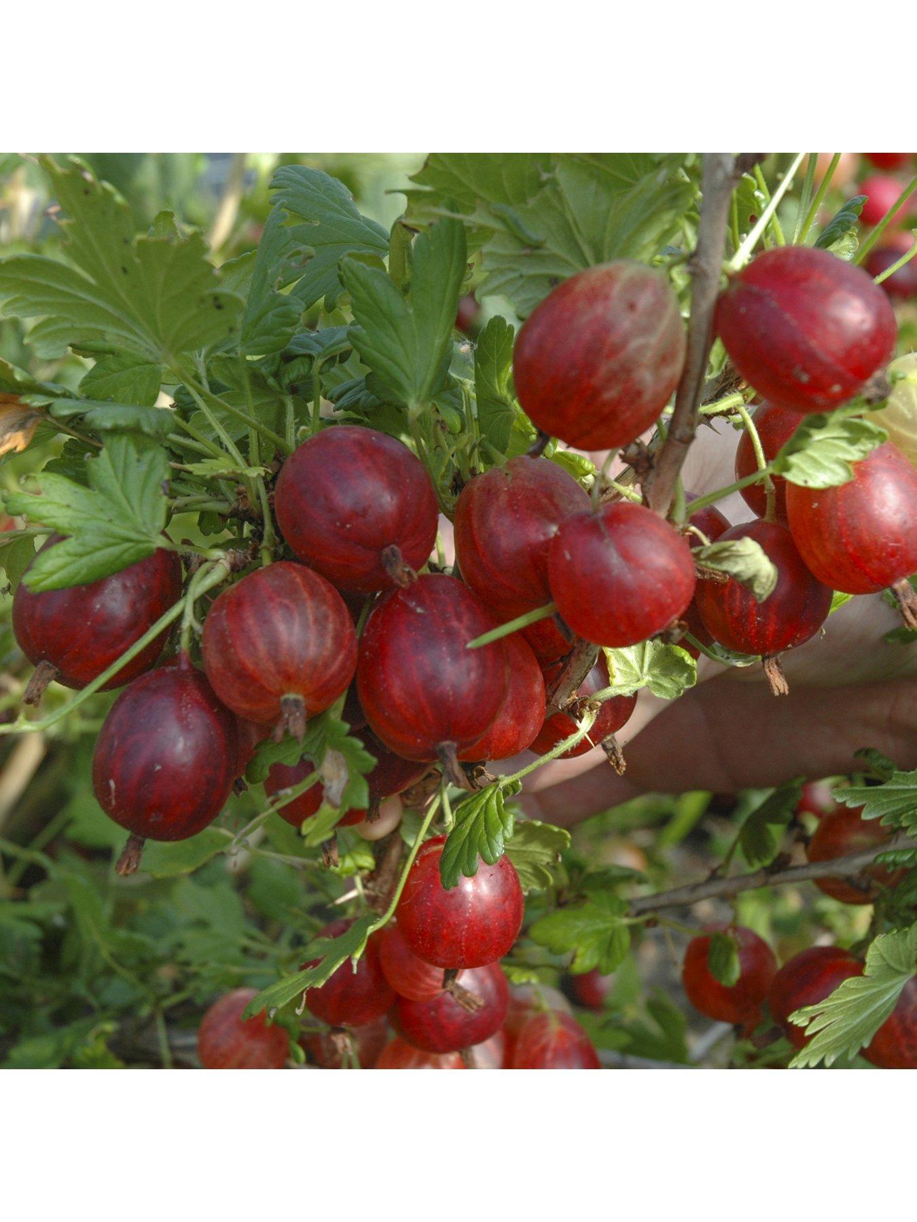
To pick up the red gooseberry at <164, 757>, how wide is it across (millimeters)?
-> 19 mm
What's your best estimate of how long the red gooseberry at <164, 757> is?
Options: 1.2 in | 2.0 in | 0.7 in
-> 1.2 in
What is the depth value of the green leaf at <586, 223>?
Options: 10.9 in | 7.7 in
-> 7.7 in
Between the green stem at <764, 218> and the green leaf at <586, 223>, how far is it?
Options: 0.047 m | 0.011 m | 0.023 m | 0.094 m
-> 0.023 m
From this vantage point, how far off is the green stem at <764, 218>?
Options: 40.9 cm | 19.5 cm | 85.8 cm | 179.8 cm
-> 19.5 cm
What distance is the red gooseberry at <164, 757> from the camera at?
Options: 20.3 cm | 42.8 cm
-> 20.3 cm
